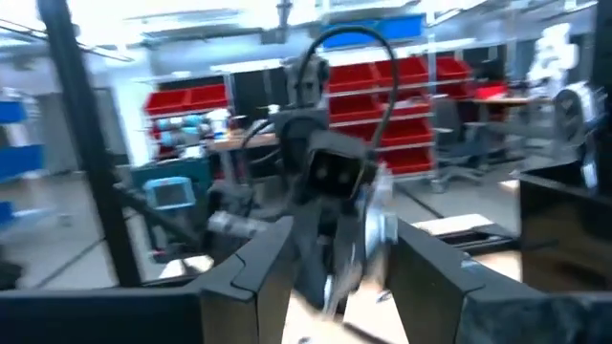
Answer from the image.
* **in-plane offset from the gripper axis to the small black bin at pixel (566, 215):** Right 16.7 cm, then down 4.5 cm
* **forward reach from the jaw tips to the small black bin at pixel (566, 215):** 9.0 cm
